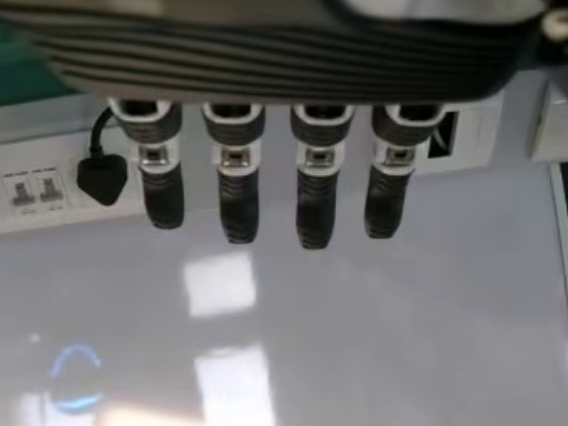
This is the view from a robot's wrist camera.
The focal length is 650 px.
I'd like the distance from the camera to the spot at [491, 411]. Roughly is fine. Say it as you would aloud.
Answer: five hundred fifty-seven millimetres
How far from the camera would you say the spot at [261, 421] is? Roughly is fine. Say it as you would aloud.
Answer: five hundred twenty-three millimetres
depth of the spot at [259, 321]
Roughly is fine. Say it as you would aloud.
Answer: five hundred twenty-six millimetres
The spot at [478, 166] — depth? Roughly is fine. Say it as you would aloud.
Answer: five hundred fifty-eight millimetres
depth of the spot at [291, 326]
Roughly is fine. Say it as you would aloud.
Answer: five hundred thirty millimetres
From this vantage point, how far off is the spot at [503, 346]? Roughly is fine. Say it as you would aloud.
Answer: five hundred sixty-two millimetres
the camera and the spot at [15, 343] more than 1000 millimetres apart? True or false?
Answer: false
